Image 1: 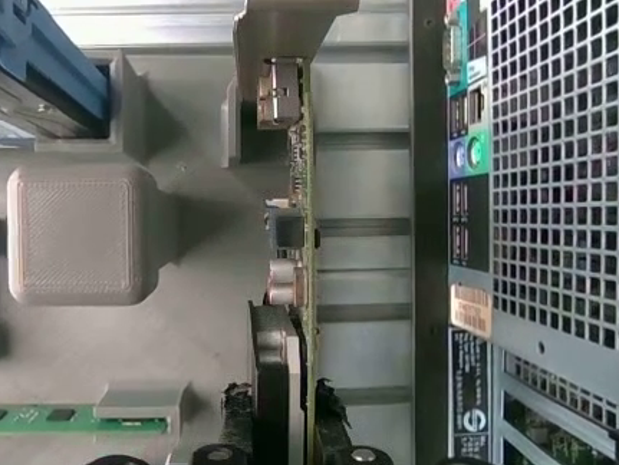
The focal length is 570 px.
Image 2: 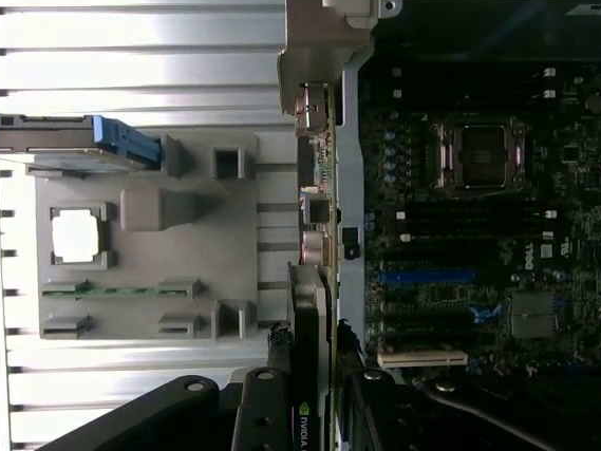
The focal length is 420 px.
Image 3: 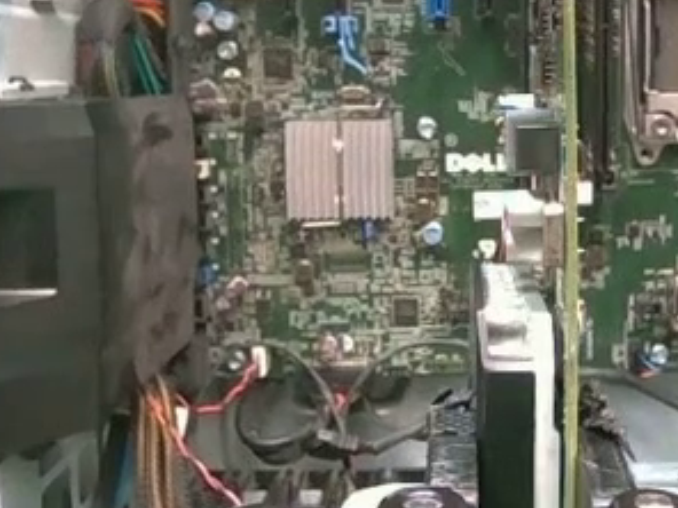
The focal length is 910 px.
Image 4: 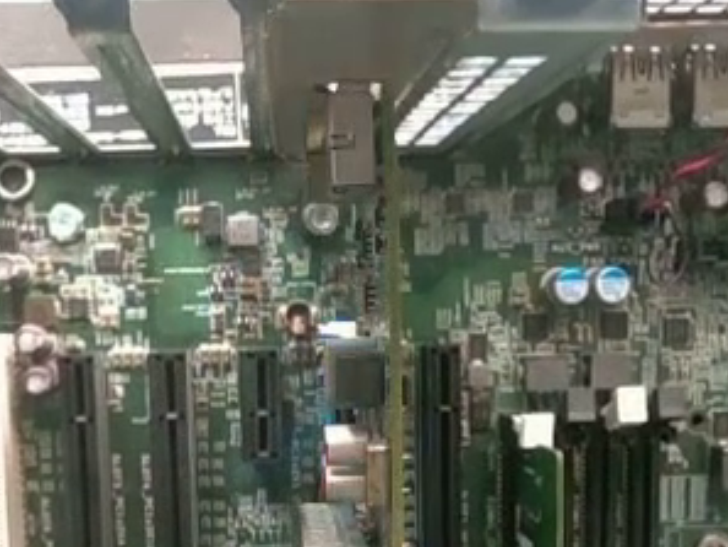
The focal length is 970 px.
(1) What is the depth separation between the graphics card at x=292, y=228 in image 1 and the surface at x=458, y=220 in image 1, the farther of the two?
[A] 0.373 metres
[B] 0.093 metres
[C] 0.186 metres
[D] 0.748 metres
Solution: B
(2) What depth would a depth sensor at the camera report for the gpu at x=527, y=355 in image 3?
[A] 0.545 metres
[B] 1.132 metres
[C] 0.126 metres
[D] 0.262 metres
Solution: C
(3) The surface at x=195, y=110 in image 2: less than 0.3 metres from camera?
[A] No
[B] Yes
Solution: A
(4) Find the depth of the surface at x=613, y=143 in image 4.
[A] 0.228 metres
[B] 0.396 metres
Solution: A
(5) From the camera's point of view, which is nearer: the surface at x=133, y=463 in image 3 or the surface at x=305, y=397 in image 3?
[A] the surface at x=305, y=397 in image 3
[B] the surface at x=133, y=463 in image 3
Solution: B
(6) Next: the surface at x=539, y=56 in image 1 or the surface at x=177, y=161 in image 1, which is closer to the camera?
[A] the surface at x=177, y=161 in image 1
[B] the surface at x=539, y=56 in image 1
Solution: B
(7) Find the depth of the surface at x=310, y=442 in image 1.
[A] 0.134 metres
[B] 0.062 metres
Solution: A
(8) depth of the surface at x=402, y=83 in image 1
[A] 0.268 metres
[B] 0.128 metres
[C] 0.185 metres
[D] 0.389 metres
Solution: A
